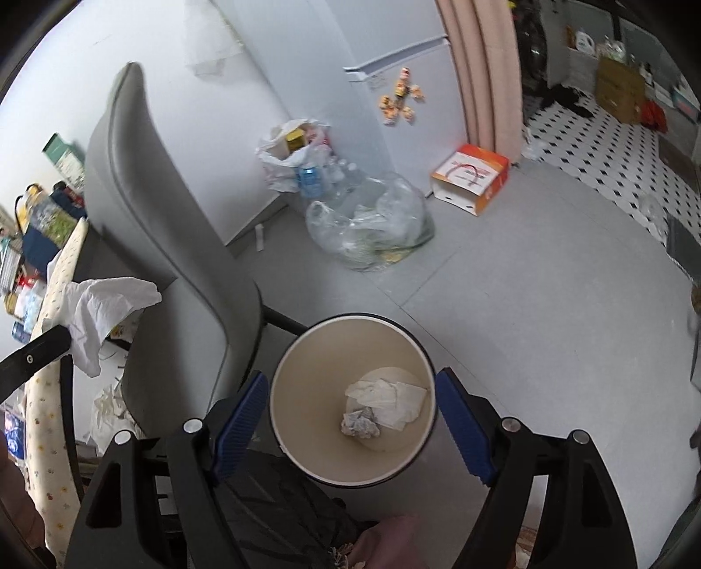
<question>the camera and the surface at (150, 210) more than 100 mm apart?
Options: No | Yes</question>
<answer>Yes</answer>
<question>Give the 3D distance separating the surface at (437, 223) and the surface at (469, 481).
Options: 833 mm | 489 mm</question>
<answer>833 mm</answer>
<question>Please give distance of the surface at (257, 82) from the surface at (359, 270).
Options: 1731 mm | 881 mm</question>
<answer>881 mm</answer>
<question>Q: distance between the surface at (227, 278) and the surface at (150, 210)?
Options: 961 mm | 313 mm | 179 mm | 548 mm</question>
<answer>179 mm</answer>
